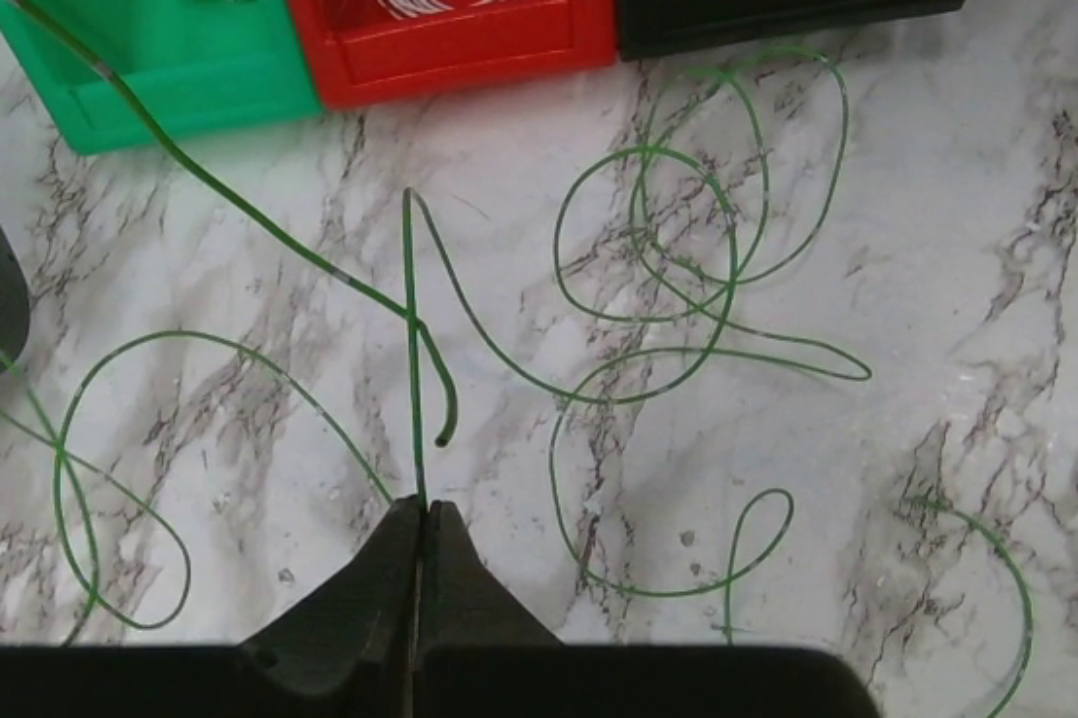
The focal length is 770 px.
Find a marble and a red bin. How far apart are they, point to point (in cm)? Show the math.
Marble: at (933, 273), depth ≈ 28.4 cm
Red bin: at (370, 57), depth ≈ 30.2 cm
Offset in the image plane ≈ 23.1 cm
Depth offset = 30.2 − 28.4 = 1.8 cm
Distance = √(offset in the image plane² + depth offset²) = √(23.1² + 1.8²) = 23.2 cm
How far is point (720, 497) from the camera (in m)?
0.292
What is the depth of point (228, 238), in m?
0.353
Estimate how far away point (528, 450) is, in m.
0.311
